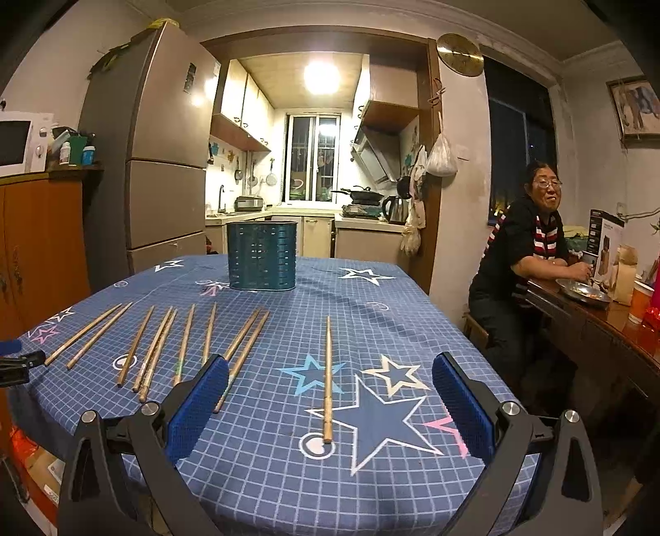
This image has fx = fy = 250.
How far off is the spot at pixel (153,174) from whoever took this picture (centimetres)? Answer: 78.5 centimetres.
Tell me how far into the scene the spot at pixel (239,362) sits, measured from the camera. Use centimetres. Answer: 26.4 centimetres.
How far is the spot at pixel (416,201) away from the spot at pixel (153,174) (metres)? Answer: 1.393 metres.
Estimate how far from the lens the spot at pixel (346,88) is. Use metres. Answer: 2.302 metres.
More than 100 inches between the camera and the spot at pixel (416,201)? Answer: No.
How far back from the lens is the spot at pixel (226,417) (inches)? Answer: 7.4 inches.
